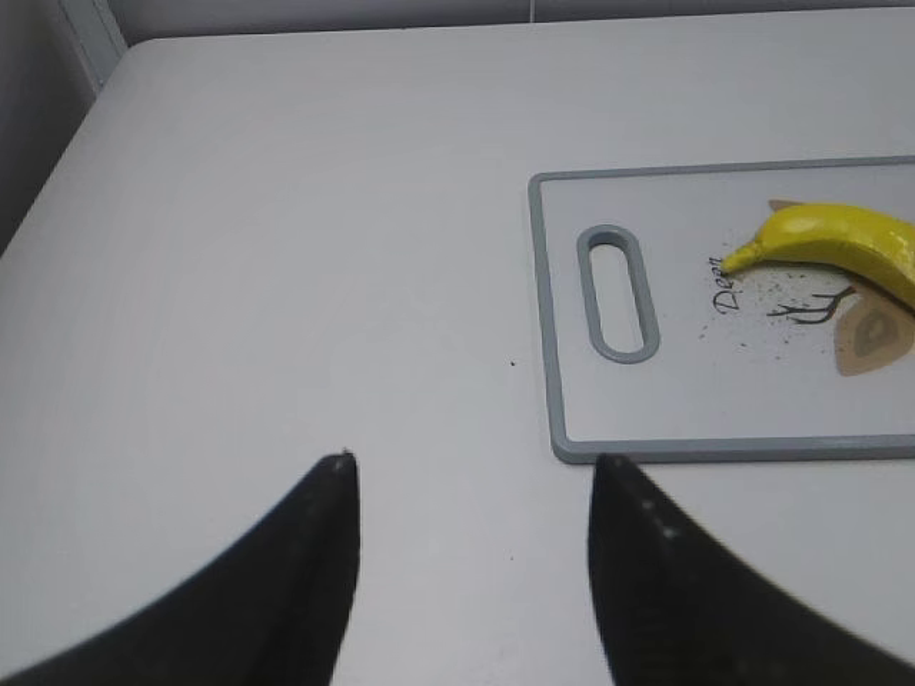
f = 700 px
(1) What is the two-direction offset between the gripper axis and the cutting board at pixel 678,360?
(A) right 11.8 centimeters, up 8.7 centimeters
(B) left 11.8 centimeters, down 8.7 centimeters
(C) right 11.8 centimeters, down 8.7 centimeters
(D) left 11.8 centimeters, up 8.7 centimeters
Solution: C
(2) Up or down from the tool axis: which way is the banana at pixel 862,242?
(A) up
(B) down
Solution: B
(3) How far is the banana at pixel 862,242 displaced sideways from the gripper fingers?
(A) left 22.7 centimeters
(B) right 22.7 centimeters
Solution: B
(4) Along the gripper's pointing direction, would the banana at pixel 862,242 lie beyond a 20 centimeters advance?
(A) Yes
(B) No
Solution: A
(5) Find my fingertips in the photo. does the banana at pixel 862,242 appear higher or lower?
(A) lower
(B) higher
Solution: B
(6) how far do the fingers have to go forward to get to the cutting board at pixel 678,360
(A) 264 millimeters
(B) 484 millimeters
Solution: A
